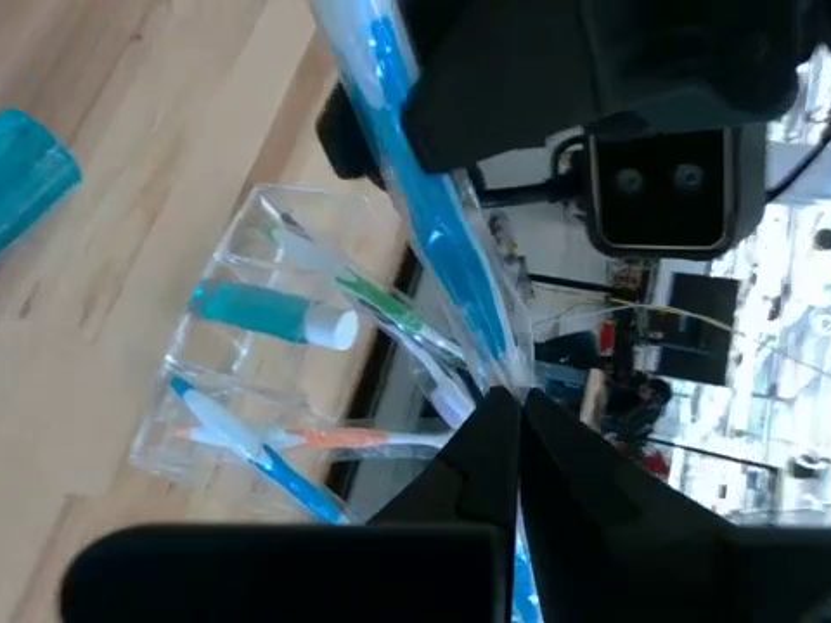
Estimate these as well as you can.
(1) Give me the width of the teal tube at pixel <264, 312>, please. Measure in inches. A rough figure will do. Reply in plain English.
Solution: The physical width of the teal tube at pixel <264, 312> comes out to 1 inch.
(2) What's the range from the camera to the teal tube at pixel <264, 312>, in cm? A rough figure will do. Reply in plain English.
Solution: Measured from the camera, the teal tube at pixel <264, 312> is 31 centimeters away.
